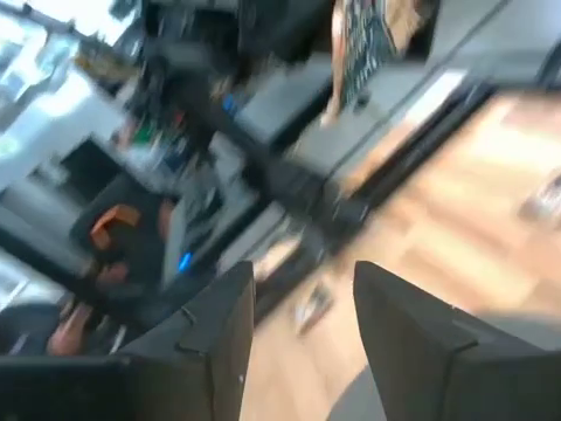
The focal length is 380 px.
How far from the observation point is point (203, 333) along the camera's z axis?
0.207ft

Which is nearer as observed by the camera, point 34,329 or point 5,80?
point 34,329

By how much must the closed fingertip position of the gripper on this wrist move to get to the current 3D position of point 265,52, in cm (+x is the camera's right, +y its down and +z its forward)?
(-1.6, -11.0, 10.7)

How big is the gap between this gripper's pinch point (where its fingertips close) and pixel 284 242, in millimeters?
712

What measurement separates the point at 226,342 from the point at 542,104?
66.4 centimetres

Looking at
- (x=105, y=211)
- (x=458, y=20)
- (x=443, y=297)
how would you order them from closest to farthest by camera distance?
(x=443, y=297) < (x=105, y=211) < (x=458, y=20)

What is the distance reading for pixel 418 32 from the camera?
247 millimetres

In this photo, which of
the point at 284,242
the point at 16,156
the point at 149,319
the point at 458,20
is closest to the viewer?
the point at 149,319

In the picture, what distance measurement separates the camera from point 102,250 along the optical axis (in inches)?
81.11

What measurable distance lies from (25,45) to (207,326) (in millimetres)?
5145

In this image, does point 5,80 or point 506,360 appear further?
point 5,80

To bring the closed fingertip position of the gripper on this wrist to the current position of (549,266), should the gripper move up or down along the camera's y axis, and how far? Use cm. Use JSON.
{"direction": "down", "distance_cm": 3.9}

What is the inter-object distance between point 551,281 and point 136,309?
58.0 cm

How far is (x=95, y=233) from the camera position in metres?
2.054

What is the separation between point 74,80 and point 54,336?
13.812 ft

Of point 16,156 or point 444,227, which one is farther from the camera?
point 16,156

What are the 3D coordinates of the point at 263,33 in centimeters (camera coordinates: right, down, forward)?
(-1.0, -9.9, 21.1)

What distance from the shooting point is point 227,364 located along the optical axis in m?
0.067

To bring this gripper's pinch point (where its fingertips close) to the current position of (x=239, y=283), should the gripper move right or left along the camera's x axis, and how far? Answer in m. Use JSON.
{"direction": "left", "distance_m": 0.017}

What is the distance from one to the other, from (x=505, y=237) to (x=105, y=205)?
6.672ft

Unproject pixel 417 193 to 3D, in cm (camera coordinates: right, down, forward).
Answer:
(22.7, -2.8, 63.1)

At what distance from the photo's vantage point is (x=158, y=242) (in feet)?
6.935

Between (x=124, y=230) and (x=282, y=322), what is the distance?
1.675m

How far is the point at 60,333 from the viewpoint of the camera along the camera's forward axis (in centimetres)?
127.2

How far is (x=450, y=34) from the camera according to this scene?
10.123ft

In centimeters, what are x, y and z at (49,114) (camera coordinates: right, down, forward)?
(-281.6, -117.5, 452.8)

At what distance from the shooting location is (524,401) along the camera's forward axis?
47mm
